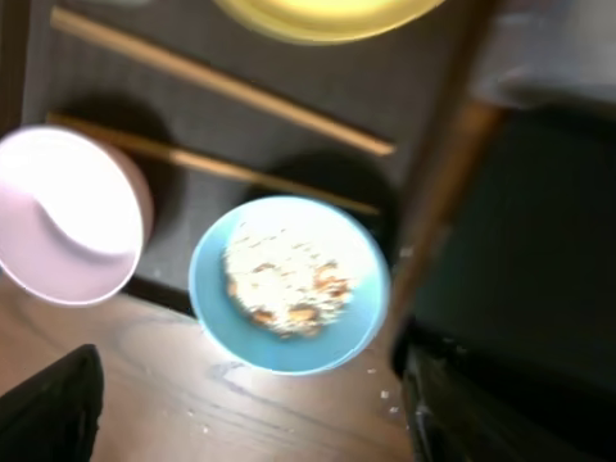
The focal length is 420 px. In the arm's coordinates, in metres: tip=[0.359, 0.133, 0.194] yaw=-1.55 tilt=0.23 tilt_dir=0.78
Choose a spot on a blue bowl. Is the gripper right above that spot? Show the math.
Blue bowl: at (288, 282)
Going straight down, the gripper lands at: (295, 209)
Error right in the picture ≈ -0.003 m
Error up in the picture ≈ -0.054 m
Picture right, in the arm's axes = (cos(yaw), sin(yaw)) = (cos(-1.55), sin(-1.55)) = (0.021, -1.000)
Picture up, in the arm's axes = (-sin(yaw), cos(yaw)) = (1.000, 0.021)
Move = error right · picture right + error up · picture up = -0.003 · (0.021, -1.000) + (-0.054) · (1.000, 0.021) = (-0.054, 0.002) m
Goal = tip + move = (0.359, 0.133) + (-0.054, 0.002) = (0.305, 0.135) m
Distance to move = √((-0.054)² + 0.002²) = 0.054 m
Lined up (within 0.02 m)? 0.054 ≥ 0.02, so no
